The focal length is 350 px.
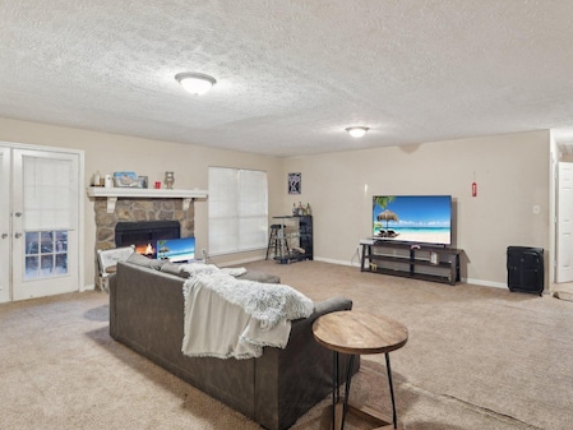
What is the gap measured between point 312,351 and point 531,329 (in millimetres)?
2746

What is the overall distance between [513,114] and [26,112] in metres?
5.79

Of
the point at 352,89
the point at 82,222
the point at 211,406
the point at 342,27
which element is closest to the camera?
the point at 342,27

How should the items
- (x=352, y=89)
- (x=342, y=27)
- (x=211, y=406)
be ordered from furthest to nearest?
(x=352, y=89) > (x=211, y=406) > (x=342, y=27)

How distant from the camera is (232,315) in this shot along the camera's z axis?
2331mm

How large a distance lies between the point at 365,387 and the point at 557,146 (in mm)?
5653

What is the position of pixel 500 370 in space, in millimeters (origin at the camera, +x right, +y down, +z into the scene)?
(1725, 1242, 2770)

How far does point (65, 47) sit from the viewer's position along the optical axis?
250 centimetres

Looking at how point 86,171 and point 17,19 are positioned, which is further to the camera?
point 86,171

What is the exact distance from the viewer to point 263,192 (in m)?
8.23

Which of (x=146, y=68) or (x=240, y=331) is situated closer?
(x=240, y=331)

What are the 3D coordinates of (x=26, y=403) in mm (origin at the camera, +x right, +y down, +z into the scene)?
(-1720, 1250, 2554)

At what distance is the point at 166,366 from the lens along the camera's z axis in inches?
116

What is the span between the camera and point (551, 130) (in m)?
4.75

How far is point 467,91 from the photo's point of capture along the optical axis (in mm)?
3175

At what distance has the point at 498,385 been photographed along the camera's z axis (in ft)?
8.37

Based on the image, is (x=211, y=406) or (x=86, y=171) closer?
(x=211, y=406)

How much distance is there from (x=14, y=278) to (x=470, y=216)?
667 centimetres

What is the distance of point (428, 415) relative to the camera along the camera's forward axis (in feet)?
7.37

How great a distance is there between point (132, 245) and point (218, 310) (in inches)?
157

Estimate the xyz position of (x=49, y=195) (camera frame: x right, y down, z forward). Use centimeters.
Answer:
(-326, -28, 514)

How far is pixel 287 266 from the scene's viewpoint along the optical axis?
7.32 meters

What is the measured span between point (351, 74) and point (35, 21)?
7.02 ft
